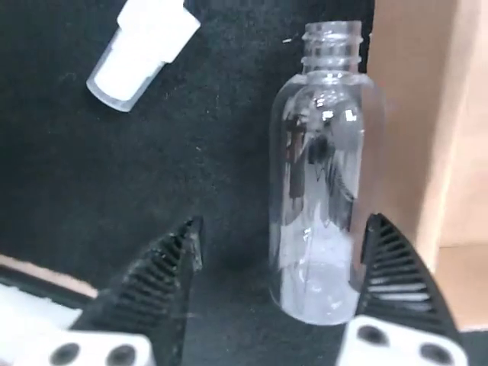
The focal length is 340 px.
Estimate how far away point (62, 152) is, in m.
0.143
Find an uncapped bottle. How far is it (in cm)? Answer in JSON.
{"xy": [324, 175], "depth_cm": 11.9}
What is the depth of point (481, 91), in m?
0.142
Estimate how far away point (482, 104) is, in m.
0.144
